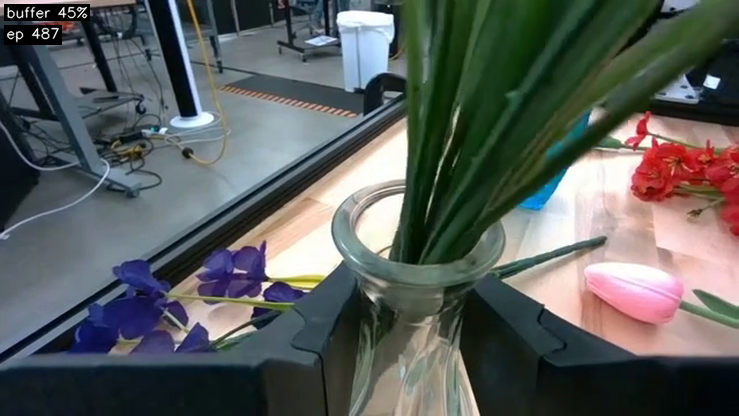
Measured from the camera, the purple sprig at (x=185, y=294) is 22.7 cm away.
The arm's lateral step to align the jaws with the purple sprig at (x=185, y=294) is 12.5 cm to the left.
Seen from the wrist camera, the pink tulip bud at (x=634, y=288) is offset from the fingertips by 13.3 cm to the right.
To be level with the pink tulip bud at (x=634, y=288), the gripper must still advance 8.0 cm.
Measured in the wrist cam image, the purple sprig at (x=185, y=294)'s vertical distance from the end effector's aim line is 6.9 cm down.
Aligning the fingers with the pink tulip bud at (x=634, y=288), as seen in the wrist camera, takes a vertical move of 5.3 cm down.
